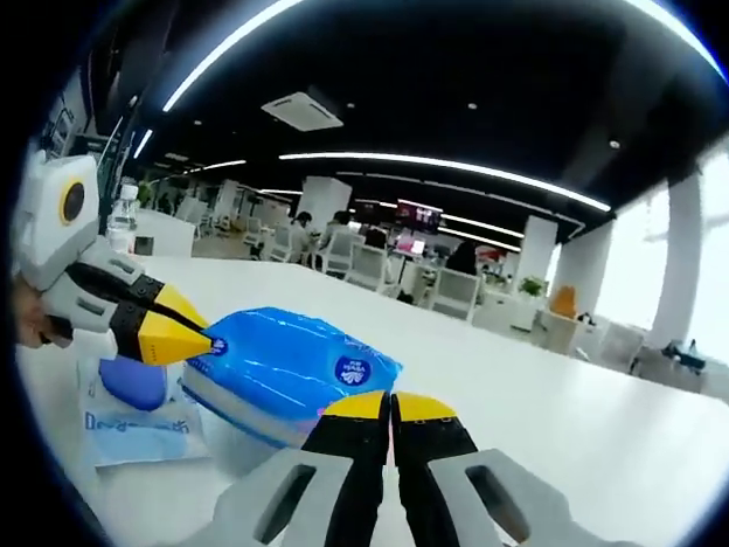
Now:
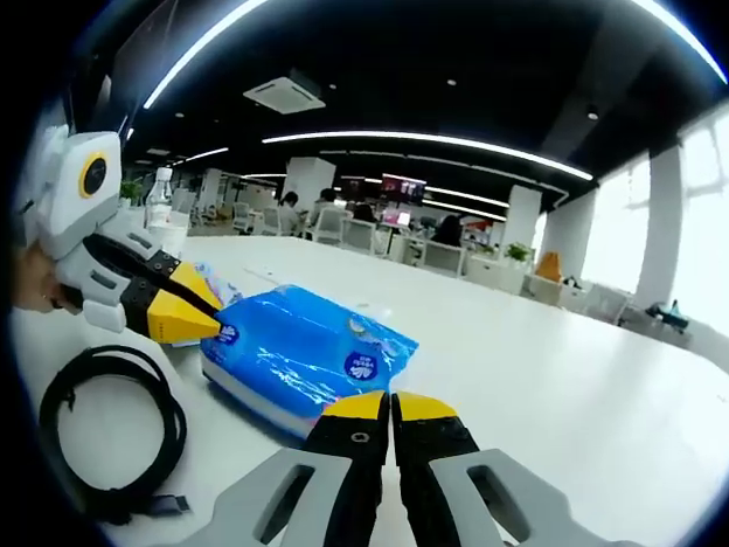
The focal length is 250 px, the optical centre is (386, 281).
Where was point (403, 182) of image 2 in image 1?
[418, 209]
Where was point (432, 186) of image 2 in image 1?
[448, 213]
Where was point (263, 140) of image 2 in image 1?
[280, 156]
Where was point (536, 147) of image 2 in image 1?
[553, 176]
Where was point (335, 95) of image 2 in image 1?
[353, 114]
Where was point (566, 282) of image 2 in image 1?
[580, 318]
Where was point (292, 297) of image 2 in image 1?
moved
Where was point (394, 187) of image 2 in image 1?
[409, 213]
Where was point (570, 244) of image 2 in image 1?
[585, 278]
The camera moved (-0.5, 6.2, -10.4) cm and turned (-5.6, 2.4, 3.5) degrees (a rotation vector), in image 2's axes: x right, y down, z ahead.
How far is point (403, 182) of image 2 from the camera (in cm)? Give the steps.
Match in image 1: (418, 209)
Lens distortion: small
Without the rotation = (418, 209) rotated by (5.6, -2.4, -3.5) degrees = (403, 180)
Shift in y = 180 − 182 = -2 px, too small to triangulate
Depth ≈ 326.1 cm
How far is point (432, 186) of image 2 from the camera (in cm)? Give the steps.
Match in image 1: (448, 213)
Lens distortion: small
Without the rotation = (448, 213) rotated by (5.6, -2.4, -3.5) degrees = (434, 183)
Shift in y = 183 − 186 = -3 px, too small to triangulate
Depth ≈ 503.7 cm
